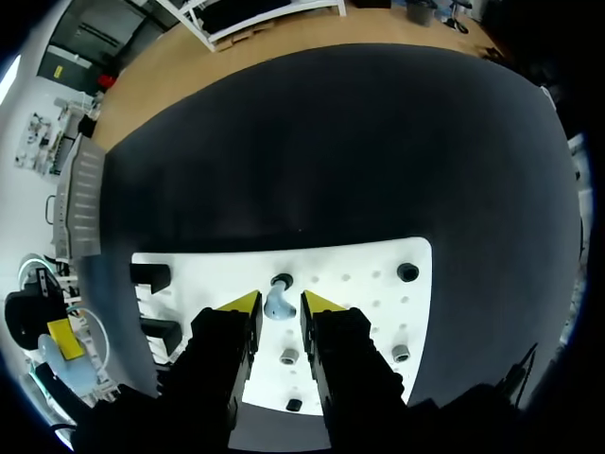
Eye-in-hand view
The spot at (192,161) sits 17.3 centimetres from the camera.
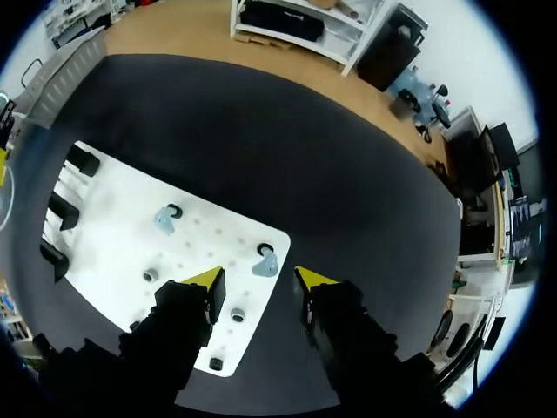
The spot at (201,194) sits 15.7 centimetres from the camera.
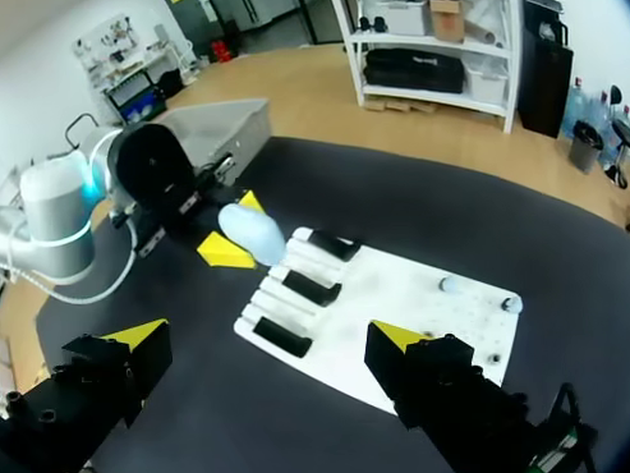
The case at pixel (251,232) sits 18.2 centimetres from the camera.
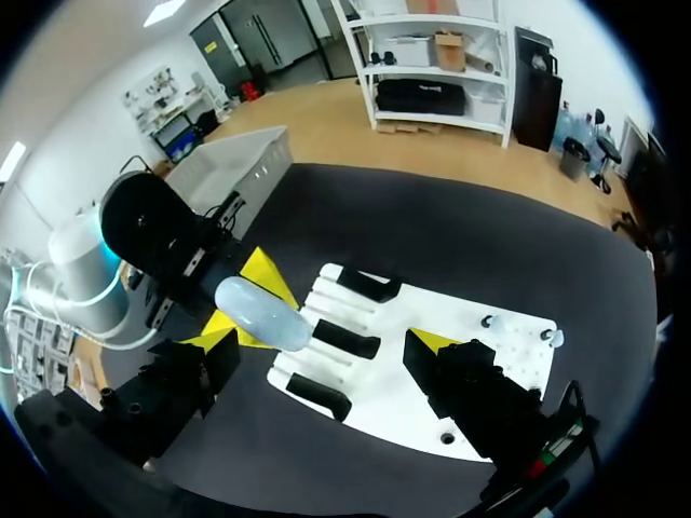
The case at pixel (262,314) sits 10.4 centimetres from the camera.
